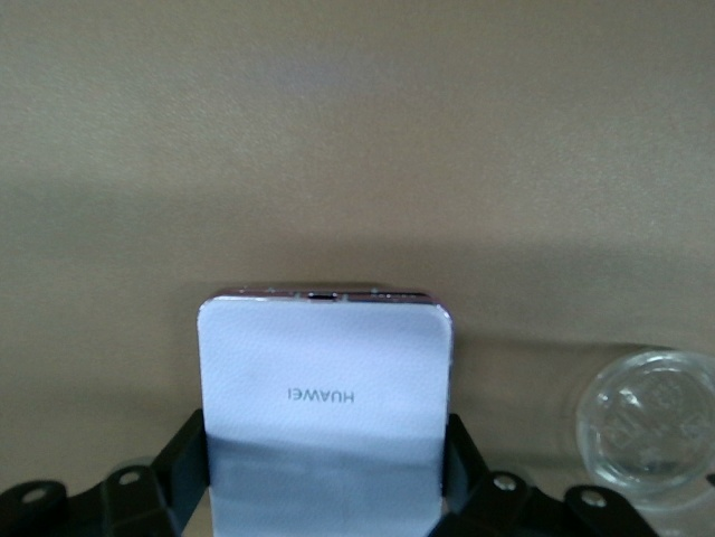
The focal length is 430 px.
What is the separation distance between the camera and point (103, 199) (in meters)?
0.144

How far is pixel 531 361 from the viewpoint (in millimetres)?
154

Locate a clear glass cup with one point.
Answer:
(650, 425)

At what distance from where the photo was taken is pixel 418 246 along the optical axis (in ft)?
0.484

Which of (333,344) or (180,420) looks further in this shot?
(180,420)

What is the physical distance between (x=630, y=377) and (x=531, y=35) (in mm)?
123

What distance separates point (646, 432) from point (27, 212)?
23.3 cm

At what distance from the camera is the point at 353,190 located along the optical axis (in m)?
0.145

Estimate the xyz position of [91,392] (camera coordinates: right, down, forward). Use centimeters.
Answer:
(-9.7, 4.4, 15.4)

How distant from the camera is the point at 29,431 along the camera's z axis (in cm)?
15.6

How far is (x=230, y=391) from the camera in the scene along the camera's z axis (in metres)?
0.127

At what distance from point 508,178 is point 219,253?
0.101m

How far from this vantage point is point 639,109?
141 mm

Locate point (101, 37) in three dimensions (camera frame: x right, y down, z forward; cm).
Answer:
(-8.3, -7.4, 13.7)

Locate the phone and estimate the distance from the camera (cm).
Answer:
(325, 407), 12.6 cm

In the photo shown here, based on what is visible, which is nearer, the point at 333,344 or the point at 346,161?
the point at 333,344

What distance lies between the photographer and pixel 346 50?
138 mm

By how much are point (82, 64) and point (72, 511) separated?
0.429ft
